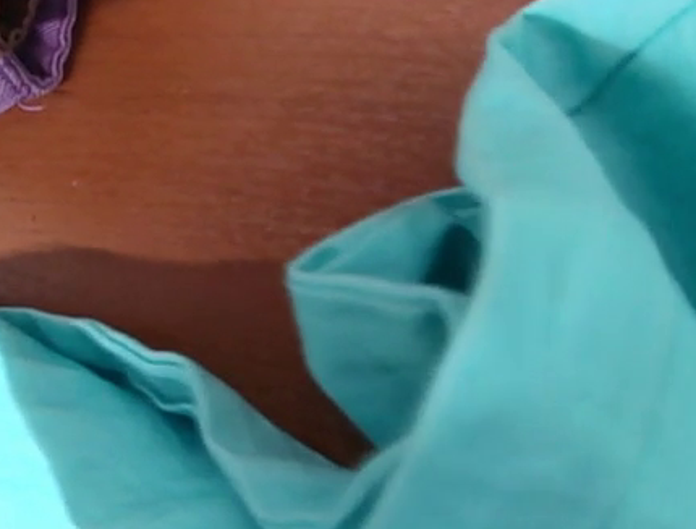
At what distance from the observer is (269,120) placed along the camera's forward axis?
141 mm

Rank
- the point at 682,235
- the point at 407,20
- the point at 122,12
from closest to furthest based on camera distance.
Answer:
the point at 682,235, the point at 407,20, the point at 122,12

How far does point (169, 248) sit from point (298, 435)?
0.050 meters

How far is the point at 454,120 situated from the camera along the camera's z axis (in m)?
0.129

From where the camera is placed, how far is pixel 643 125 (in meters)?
0.114

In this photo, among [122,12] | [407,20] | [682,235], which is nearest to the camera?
[682,235]

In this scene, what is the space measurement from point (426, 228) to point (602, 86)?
0.144 feet

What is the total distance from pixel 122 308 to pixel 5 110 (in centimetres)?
7.2

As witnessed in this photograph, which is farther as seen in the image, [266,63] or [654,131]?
[266,63]

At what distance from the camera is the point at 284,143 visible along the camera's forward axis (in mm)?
140

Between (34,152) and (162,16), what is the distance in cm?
4.9

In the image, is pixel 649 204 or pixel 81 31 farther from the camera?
pixel 81 31

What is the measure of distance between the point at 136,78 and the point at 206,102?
0.022 m

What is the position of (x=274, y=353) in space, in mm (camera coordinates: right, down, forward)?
(-15, 18, 136)

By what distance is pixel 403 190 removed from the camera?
13.0cm

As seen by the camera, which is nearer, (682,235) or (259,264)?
(682,235)

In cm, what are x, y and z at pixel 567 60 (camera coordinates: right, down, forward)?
(4.0, -3.7, 11.6)

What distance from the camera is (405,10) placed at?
134mm

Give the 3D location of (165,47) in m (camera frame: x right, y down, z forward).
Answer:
(-0.043, -0.052, 0.153)

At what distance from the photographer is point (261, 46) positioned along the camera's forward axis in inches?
5.68

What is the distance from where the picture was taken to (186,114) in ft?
0.487

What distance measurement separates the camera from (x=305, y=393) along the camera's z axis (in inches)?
5.23
